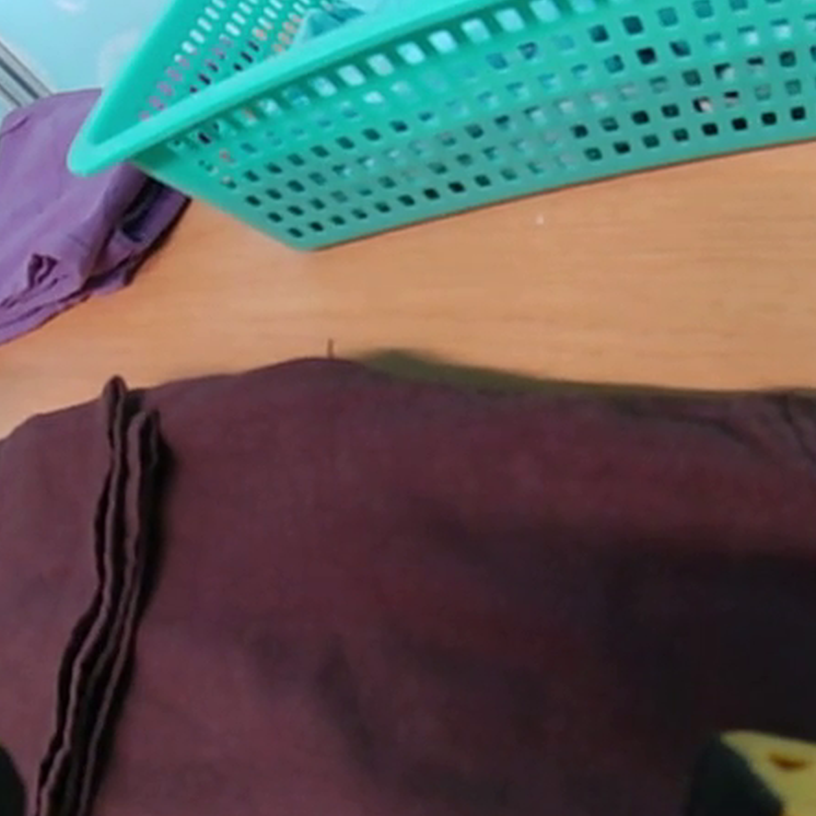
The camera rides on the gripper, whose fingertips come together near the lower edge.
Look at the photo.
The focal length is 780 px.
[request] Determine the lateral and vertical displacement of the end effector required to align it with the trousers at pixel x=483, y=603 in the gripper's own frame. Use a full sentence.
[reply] To line the gripper up with the trousers at pixel x=483, y=603 in its own frame, it should move 2.9 centimetres right and 4.1 centimetres down.
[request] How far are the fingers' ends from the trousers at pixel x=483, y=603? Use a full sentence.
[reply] From the fingertips, the distance to the trousers at pixel x=483, y=603 comes to 9.7 centimetres.
